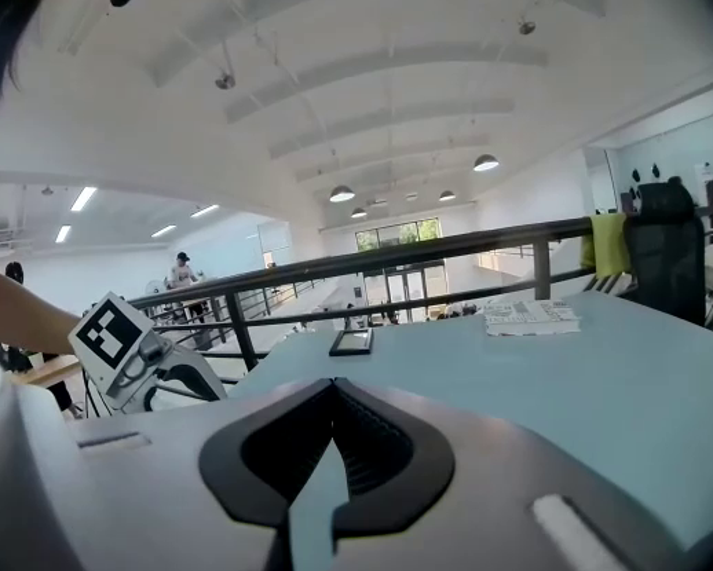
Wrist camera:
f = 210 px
Operator: How far from the camera would you say the spot at pixel (154, 240) is, in feet?
Robot: The depth is 13.6 feet.
Operator: Camera distance of the spot at pixel (207, 147), in feet?
Robot: Maybe 7.9 feet.
Operator: Which is farther out, the spot at pixel (361, 105) or the spot at pixel (324, 376)?
Robot: It's the spot at pixel (361, 105).
Operator: Report the depth value at the spot at pixel (446, 117). Answer in feet.
Robot: The spot at pixel (446, 117) sits about 10.8 feet away.
